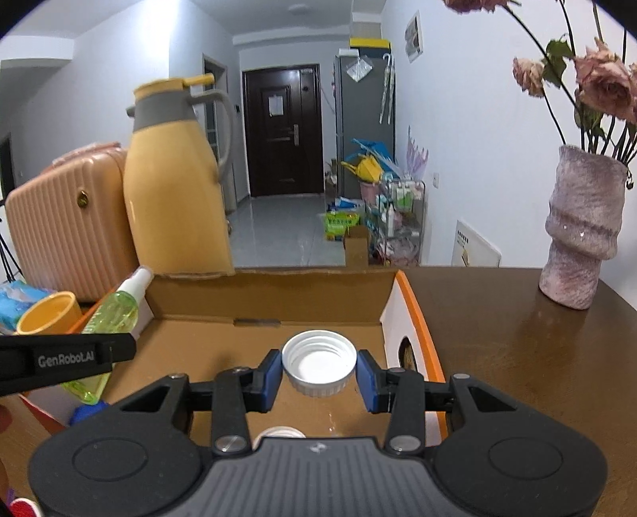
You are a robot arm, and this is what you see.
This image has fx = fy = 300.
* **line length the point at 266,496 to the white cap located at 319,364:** 10.4 cm
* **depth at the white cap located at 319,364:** 14.4 cm
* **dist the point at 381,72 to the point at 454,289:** 272.2 cm
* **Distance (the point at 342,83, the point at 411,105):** 85.8 cm
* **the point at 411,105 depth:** 183.6 cm
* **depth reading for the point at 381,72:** 220.0 cm
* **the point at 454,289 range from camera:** 40.7 cm
